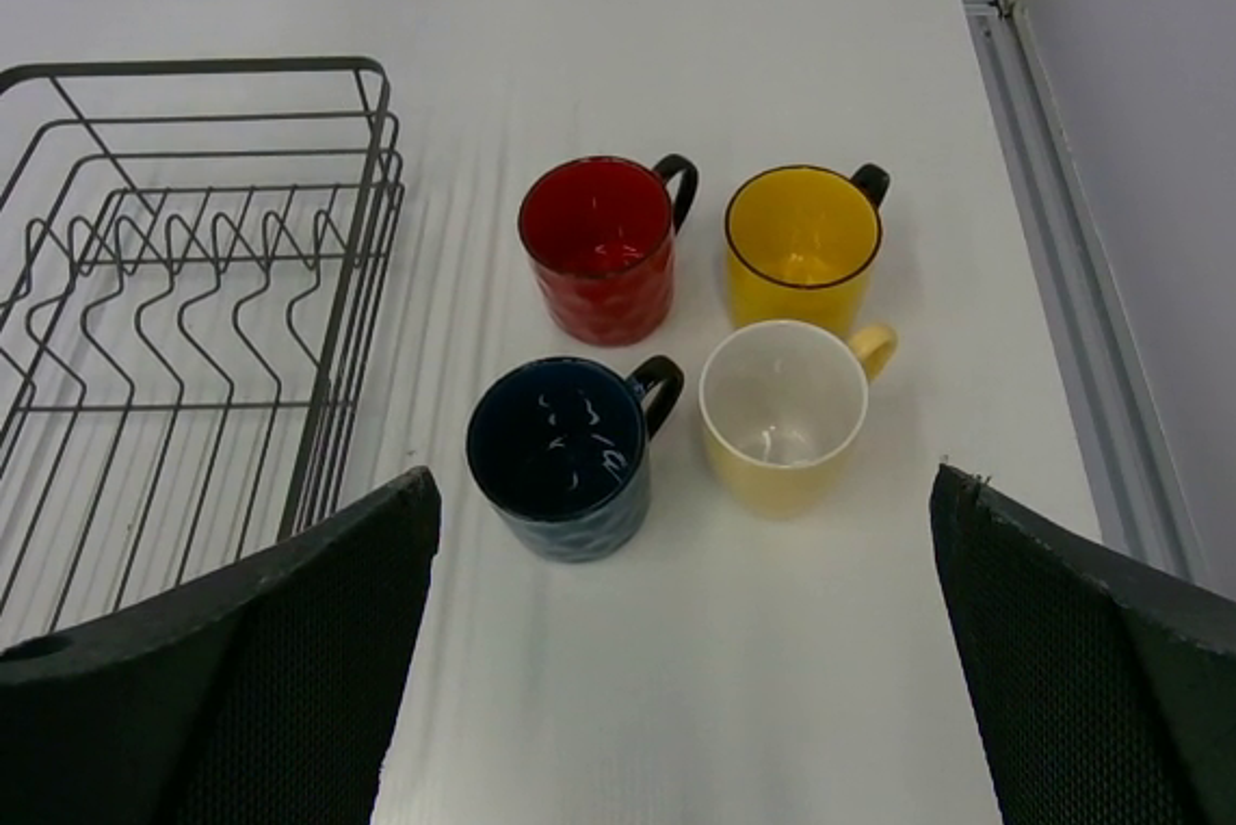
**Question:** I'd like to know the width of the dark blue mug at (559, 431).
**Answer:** 91 mm

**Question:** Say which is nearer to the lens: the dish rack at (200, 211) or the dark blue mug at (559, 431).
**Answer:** the dark blue mug

